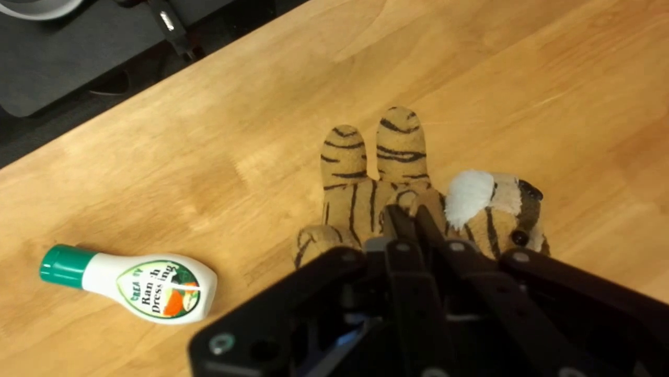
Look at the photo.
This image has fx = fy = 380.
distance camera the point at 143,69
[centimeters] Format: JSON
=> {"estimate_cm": 45.7}
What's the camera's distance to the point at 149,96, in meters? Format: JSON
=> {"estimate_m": 0.383}
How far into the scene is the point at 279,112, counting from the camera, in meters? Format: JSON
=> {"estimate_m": 0.393}
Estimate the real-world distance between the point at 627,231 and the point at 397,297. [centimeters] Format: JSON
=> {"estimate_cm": 45.0}
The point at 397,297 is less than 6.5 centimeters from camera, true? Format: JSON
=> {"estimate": false}
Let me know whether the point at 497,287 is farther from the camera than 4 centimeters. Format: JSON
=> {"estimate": true}
